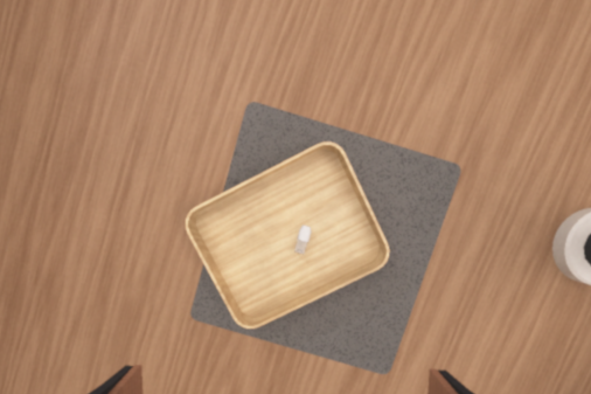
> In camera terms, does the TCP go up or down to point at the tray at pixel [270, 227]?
Up.
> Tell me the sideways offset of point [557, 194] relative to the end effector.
31.6 centimetres to the right.
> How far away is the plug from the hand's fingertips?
About 28.8 centimetres.
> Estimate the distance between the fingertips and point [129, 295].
About 36.8 centimetres.
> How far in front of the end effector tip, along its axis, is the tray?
About 30.0 centimetres.
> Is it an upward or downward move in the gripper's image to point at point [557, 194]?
Up.
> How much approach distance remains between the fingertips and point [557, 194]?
About 30.0 centimetres.
